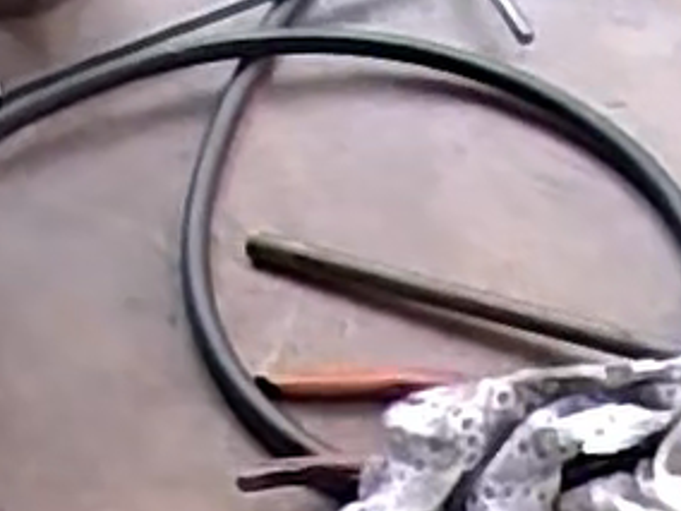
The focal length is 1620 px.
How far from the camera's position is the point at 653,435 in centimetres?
64.4

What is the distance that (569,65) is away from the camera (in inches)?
32.64

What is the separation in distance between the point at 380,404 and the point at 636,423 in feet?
0.38

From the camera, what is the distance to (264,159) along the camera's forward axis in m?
0.81

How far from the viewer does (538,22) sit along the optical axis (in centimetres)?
84.6

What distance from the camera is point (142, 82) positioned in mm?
828

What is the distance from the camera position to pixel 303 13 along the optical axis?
0.83 meters

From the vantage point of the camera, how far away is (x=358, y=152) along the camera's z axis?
807 millimetres

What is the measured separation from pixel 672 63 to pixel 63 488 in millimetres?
370

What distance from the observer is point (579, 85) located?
2.668 ft

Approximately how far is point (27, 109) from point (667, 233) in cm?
32.3

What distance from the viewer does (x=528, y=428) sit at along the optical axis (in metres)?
0.65

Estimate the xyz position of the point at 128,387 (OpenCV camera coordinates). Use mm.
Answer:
(-96, 59, 748)

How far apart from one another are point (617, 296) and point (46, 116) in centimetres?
30.0

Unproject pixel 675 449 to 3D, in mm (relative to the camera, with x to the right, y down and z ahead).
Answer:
(133, 78, 642)

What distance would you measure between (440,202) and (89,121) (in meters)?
0.18

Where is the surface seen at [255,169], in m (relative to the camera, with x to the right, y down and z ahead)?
(-0.042, -0.043, 0.813)

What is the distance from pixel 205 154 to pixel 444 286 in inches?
5.92
